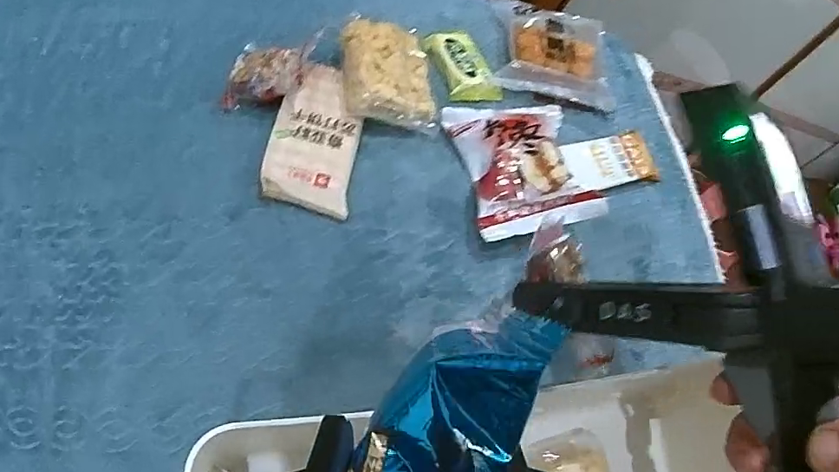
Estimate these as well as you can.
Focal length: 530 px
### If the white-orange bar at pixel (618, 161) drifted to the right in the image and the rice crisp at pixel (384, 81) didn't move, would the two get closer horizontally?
no

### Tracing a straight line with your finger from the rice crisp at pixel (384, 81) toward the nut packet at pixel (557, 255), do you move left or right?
right

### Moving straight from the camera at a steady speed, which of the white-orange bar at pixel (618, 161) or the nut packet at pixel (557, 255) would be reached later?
the white-orange bar

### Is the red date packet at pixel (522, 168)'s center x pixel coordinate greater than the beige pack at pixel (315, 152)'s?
yes

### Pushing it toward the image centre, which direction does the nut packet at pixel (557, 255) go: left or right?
left

